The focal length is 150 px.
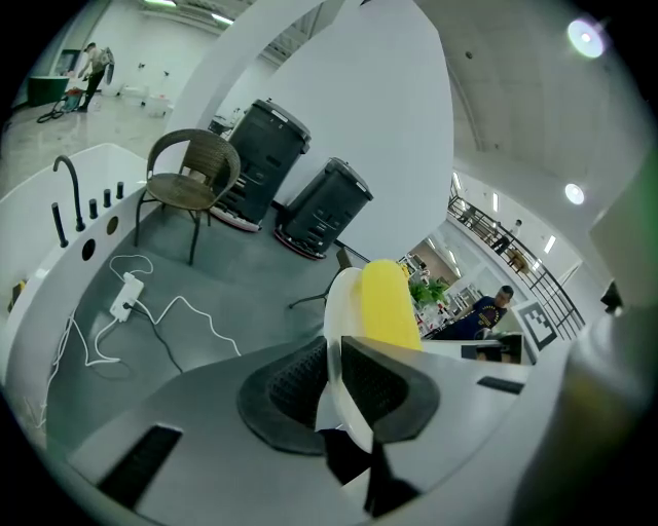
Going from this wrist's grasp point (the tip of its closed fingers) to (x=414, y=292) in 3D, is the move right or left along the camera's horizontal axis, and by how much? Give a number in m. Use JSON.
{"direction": "right", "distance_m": 0.547}

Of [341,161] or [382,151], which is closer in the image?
[341,161]

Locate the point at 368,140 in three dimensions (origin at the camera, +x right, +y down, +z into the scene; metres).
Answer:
(0.482, -1.553, 1.649)

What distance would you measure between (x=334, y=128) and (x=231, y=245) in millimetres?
1715

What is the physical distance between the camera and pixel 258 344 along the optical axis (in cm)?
80.4

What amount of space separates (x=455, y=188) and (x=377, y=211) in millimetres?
4516

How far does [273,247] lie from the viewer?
1508 millimetres

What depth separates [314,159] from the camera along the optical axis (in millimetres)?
1723

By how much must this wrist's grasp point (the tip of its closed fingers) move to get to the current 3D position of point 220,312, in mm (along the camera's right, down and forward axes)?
(-649, 244, 660)

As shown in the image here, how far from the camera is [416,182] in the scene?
7.185 ft

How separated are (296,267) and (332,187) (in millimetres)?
862

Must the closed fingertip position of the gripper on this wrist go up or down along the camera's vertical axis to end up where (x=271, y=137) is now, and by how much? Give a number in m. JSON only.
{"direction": "up", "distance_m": 0.978}

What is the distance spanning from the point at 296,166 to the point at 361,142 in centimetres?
88.1

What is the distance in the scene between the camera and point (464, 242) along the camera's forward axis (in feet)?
12.749

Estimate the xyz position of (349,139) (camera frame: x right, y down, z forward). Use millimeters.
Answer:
(226, -1518, 1615)

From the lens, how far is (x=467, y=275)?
3.475m

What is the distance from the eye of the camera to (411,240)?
313.0 centimetres

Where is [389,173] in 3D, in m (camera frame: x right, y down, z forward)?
(0.854, -1.302, 2.011)

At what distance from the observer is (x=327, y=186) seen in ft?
4.551

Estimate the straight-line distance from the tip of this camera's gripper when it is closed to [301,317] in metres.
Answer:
1.155

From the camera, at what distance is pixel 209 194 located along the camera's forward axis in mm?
769

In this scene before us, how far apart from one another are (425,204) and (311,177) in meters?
2.135

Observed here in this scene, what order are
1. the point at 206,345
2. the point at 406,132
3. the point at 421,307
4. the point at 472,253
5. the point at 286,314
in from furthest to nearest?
the point at 472,253 > the point at 406,132 > the point at 286,314 > the point at 421,307 > the point at 206,345

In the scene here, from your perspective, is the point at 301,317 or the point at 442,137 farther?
the point at 442,137

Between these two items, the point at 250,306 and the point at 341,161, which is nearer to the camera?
the point at 250,306

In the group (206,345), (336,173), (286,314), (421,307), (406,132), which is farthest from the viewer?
(406,132)

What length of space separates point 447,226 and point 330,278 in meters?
4.990
